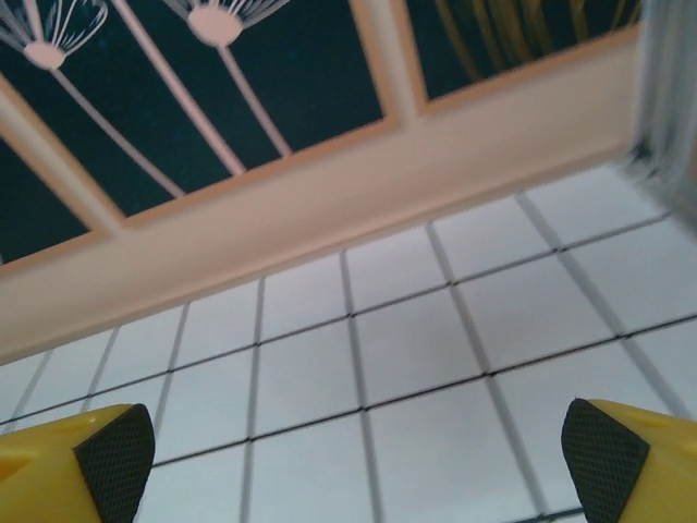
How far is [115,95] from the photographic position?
39.5 centimetres

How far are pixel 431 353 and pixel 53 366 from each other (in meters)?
0.461

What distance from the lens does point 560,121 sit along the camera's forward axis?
17.86 inches

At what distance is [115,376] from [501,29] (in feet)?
1.729

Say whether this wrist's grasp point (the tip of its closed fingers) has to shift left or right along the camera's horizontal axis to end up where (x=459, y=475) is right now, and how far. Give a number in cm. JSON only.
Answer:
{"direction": "right", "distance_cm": 7.2}

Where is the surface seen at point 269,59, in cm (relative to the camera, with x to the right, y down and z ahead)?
(-7.1, -18.8, 38.9)

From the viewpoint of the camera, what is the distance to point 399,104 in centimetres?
42.7

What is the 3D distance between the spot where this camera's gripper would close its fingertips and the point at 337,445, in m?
0.256

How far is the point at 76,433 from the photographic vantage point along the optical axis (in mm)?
76

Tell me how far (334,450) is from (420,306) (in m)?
0.146

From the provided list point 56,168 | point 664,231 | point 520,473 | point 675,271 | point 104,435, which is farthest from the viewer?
point 56,168

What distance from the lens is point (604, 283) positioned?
348 millimetres

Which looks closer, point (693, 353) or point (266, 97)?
point (693, 353)

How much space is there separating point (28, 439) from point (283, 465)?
28.4cm

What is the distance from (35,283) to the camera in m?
0.525

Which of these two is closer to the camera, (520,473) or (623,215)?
(520,473)

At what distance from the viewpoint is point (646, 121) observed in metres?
0.453

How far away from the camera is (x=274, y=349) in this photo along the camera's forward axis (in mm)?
419

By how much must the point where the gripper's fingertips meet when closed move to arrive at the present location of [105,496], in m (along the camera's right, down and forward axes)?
(-0.046, 0.007, -0.016)

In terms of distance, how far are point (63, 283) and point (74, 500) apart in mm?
554

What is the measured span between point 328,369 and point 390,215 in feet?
0.667

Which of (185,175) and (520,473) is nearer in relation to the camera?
(520,473)

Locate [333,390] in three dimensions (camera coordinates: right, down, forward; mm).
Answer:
(-12, 105, 364)

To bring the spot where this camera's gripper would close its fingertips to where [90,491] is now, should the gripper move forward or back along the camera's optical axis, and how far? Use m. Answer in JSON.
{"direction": "back", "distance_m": 0.020}

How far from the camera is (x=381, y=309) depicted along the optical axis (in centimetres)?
40.8

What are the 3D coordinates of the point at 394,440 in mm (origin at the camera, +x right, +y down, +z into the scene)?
(34, 128, 315)

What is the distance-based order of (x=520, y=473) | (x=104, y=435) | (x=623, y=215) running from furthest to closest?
1. (x=623, y=215)
2. (x=520, y=473)
3. (x=104, y=435)
